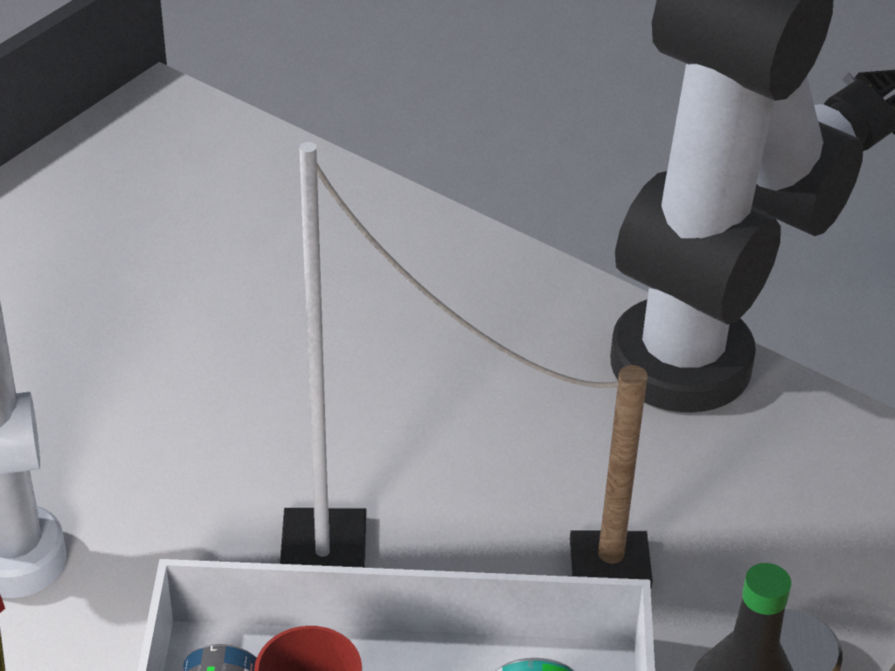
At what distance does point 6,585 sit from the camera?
61.69 inches

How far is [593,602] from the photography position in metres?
1.528

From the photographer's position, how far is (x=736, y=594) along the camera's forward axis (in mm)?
1603

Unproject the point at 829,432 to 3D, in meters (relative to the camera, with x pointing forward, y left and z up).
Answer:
(1.750, -0.358, -0.091)

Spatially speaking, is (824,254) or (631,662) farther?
(824,254)

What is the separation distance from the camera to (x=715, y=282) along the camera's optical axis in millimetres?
1651

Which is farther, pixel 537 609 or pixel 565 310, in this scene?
pixel 565 310

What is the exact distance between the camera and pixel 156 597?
58.72 inches

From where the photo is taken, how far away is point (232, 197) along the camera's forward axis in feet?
6.525

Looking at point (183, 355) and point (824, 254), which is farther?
point (824, 254)

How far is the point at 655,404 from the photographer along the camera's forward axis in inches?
69.36

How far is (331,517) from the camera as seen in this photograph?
1.638 metres

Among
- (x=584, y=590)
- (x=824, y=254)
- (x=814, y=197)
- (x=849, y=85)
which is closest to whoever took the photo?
(x=584, y=590)

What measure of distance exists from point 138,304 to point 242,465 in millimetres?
249

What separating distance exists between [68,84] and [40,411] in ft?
1.530

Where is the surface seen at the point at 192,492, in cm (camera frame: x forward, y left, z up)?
(167.6, 22.9, -14.1)

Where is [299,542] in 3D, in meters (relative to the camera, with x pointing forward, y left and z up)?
(1.616, 0.128, -0.179)

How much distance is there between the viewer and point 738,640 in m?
1.255

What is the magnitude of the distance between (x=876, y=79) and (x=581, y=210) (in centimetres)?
135.8

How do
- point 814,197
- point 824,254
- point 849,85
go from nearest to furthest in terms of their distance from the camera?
point 814,197, point 849,85, point 824,254

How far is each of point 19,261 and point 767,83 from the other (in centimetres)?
80.8

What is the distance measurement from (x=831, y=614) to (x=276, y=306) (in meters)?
0.629

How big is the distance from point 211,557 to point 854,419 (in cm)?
61.7
